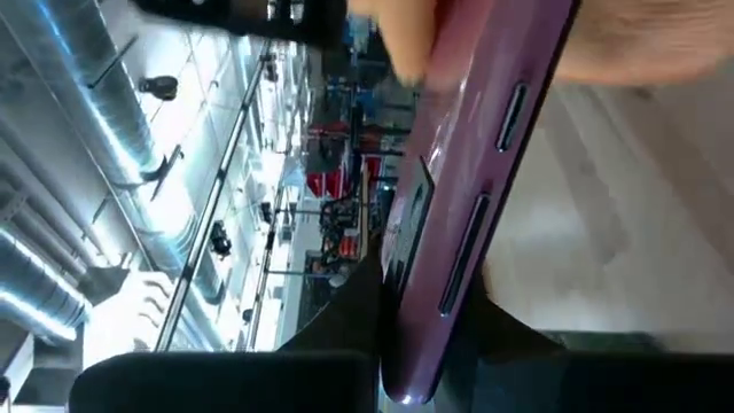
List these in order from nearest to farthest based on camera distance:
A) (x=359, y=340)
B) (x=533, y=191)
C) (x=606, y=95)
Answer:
(x=359, y=340), (x=606, y=95), (x=533, y=191)

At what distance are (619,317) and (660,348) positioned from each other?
4.8 cm

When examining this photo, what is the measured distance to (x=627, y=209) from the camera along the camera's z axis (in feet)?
1.107

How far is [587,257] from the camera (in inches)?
15.32

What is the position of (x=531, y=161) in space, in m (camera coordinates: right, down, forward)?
(0.231, -0.068, 0.526)

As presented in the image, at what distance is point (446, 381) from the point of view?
72 millimetres

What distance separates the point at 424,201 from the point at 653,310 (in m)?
0.333

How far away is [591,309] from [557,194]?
0.468 feet

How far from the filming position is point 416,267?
7.0 centimetres

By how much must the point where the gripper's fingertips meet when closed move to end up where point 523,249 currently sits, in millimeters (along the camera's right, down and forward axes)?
(211, 39, 421)

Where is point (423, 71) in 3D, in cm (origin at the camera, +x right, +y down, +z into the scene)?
(1.6, -4.0, 10.7)

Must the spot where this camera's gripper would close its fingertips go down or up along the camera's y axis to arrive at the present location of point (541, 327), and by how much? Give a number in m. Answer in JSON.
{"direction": "down", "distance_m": 0.131}

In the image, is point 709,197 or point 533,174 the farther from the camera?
point 533,174

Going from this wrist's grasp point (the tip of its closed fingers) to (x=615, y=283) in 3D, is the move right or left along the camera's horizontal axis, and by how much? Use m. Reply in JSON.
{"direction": "right", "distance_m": 0.222}

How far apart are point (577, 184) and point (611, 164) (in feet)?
0.180

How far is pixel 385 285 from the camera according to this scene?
8.8 centimetres

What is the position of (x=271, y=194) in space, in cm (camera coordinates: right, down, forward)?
(-125.3, -18.7, 474.4)

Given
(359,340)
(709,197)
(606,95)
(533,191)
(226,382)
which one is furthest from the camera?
(533,191)

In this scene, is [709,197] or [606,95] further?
[606,95]

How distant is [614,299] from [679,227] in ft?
0.315

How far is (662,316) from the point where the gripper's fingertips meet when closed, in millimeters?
299

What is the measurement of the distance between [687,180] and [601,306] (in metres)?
0.146

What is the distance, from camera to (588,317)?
1.250ft

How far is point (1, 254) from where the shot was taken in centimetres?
171.4

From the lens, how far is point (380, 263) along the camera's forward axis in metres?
0.099

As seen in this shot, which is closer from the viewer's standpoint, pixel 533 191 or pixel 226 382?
pixel 226 382

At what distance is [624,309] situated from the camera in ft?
1.097
